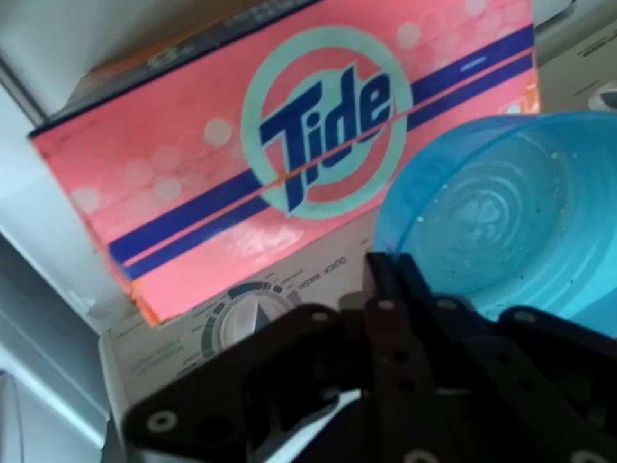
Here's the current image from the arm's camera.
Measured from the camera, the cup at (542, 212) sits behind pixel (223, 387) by 4.2 inches.
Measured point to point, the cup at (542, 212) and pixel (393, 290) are 4.0 inches apart.
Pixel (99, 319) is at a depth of 17.6 inches.
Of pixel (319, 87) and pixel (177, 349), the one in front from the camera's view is pixel (319, 87).
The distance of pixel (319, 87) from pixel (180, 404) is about 6.1 inches.
